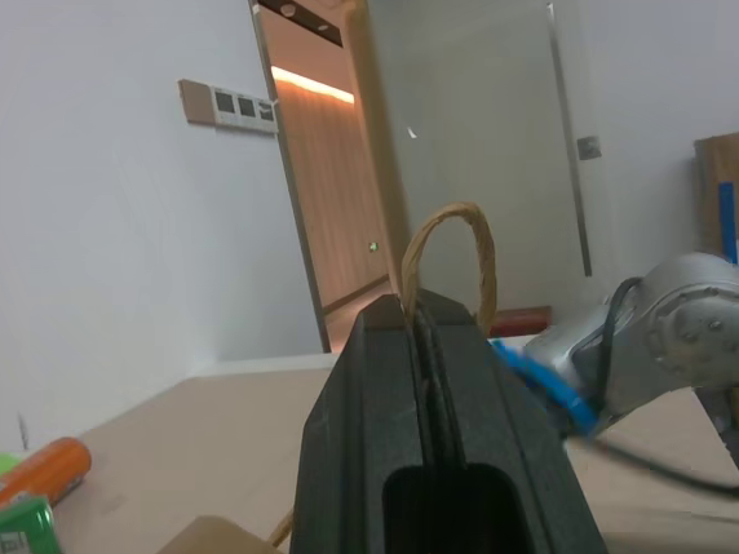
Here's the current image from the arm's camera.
Estimate depth: pixel 22,484. (Unit: mm) Answer in JSON.
Answer:
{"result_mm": 471}
Could you check which is nearer to the camera, pixel 441,331 or pixel 20,523? Answer in JSON.
Answer:
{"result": "pixel 441,331"}
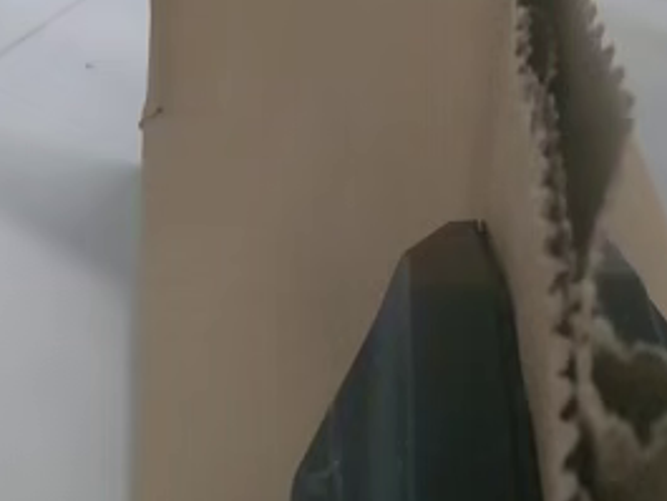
Estimate depth: pixel 388,323. (Unit: mm) Answer in JSON.
Answer:
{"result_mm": 73}
Could you check which is nearer to the camera, pixel 18,106 or pixel 74,381? Answer in JSON.
Answer:
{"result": "pixel 74,381"}
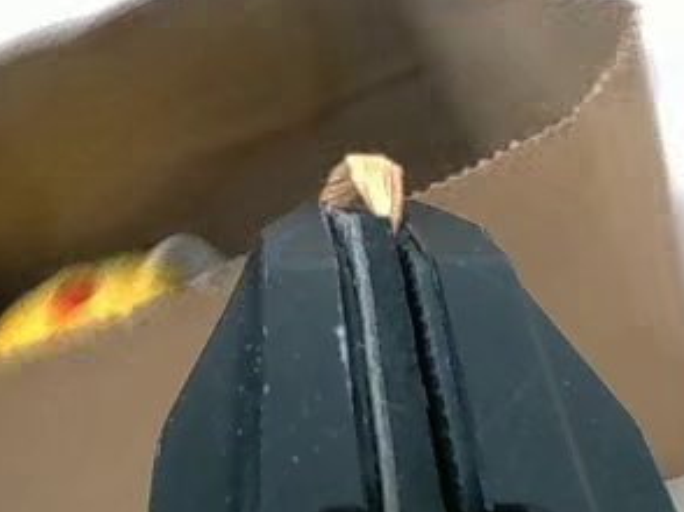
Estimate depth: pixel 438,271. (Unit: mm) Answer in JSON.
Answer:
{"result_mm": 75}
Could you check which is nearer to the camera, pixel 443,357 or pixel 226,10? Answer in JSON.
Answer:
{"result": "pixel 443,357"}
